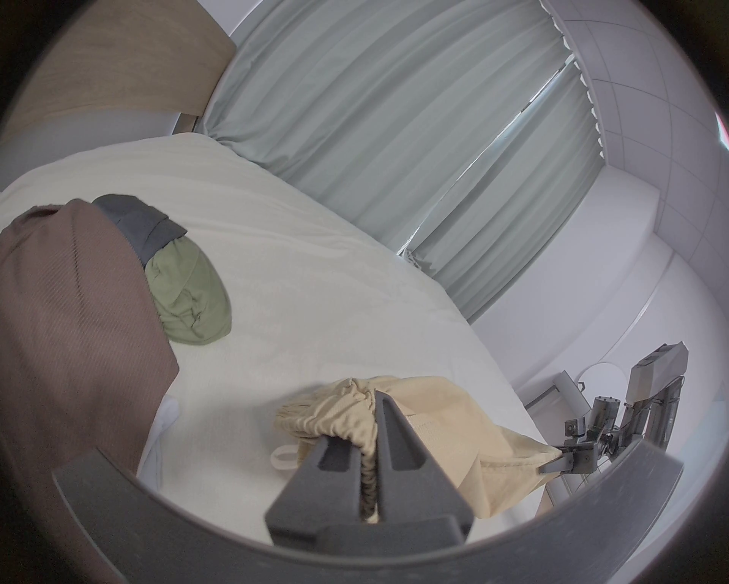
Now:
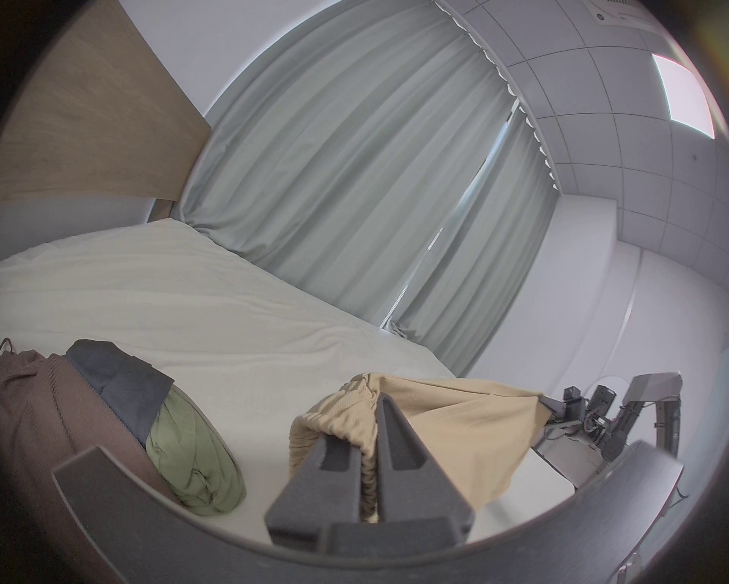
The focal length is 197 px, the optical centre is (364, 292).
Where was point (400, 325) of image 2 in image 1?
[416, 255]
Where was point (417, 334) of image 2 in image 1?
[433, 267]
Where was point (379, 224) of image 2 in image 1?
[407, 146]
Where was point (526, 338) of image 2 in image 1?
[541, 298]
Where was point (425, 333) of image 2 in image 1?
[441, 268]
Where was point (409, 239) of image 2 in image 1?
[438, 166]
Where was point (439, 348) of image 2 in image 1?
[453, 286]
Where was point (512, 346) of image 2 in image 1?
[525, 302]
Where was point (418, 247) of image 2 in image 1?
[446, 176]
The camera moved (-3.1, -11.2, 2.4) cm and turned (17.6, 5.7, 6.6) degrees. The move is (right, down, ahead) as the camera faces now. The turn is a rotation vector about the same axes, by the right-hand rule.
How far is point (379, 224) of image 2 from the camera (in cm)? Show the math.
Match in image 1: (407, 146)
Lens distortion: too large to triangulate
Estimated depth ≈ 112.5 cm
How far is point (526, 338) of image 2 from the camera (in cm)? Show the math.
Match in image 1: (541, 298)
Lens distortion: too large to triangulate
Estimated depth ≈ 165.5 cm
